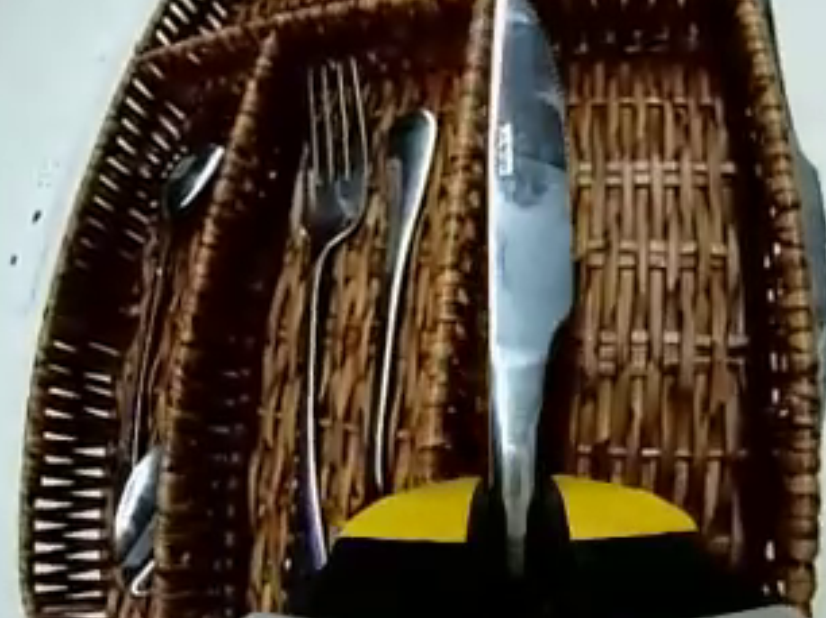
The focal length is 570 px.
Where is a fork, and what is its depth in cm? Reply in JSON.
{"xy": [336, 163], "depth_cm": 20.7}
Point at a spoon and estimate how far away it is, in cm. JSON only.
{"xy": [190, 176], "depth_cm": 22.3}
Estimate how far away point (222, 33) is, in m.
0.199
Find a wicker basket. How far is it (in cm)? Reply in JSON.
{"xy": [689, 357], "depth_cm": 15.7}
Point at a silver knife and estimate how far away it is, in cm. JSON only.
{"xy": [527, 103], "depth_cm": 13.5}
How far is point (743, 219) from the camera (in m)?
0.166
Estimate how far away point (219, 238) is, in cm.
17.1
